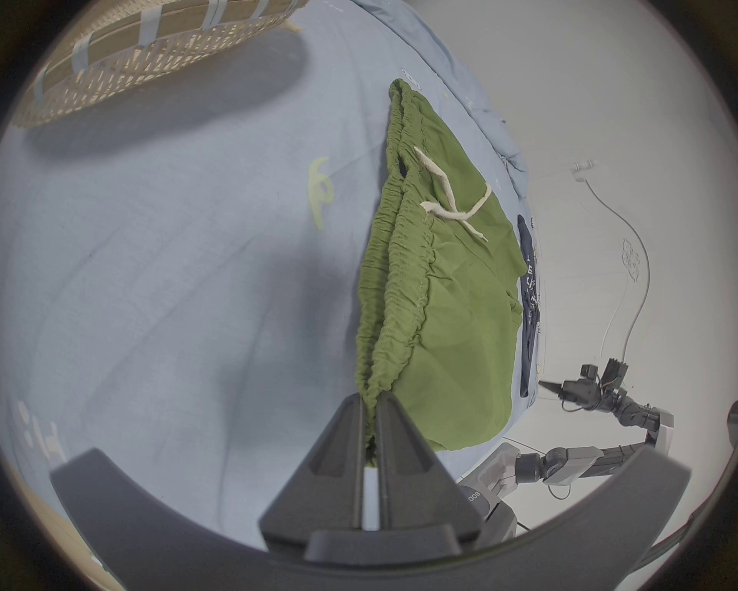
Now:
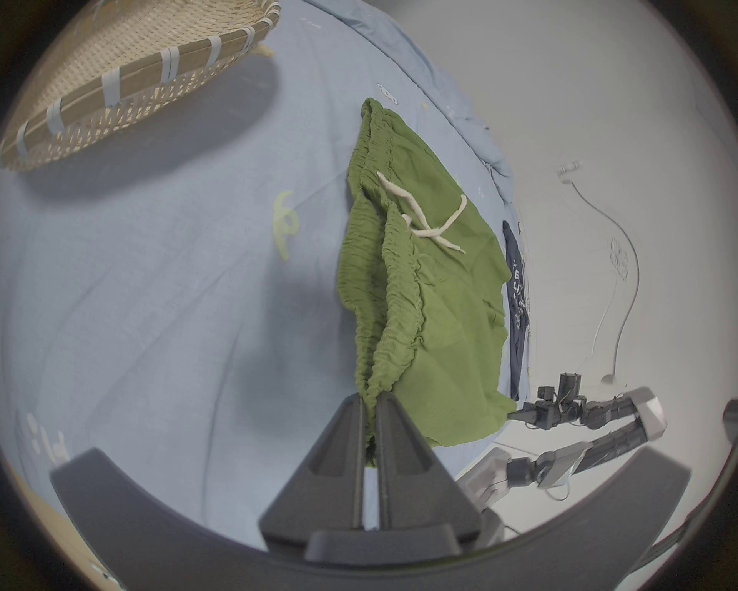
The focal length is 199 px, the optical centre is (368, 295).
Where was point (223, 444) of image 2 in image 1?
[243, 436]
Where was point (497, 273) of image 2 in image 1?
[514, 266]
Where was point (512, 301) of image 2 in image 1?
[525, 296]
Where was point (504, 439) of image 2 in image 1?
[513, 435]
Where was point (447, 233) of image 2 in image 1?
[472, 219]
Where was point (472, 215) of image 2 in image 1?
[494, 204]
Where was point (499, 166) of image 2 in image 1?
[515, 160]
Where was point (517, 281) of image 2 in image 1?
[530, 276]
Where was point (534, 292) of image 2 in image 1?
[545, 289]
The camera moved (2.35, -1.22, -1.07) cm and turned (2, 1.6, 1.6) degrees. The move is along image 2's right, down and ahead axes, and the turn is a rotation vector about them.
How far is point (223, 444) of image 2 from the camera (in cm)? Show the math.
Match in image 1: (243, 436)
Lens distortion: too large to triangulate
Estimated depth ≈ 8.9 cm
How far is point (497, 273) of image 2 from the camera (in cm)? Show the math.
Match in image 1: (514, 266)
Lens distortion: too large to triangulate
Estimated depth ≈ 44.8 cm
